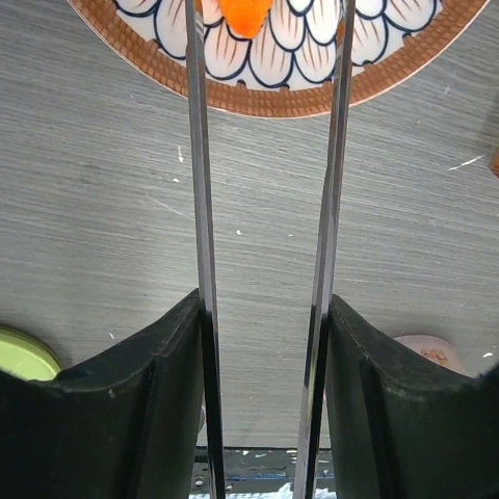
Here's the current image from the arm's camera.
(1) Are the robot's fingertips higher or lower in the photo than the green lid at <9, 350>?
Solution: Higher
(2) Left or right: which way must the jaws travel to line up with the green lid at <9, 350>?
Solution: Left
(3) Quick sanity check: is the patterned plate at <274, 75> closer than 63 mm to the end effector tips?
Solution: No
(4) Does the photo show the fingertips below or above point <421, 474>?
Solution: Above
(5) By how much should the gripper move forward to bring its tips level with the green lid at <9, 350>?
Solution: 49 mm
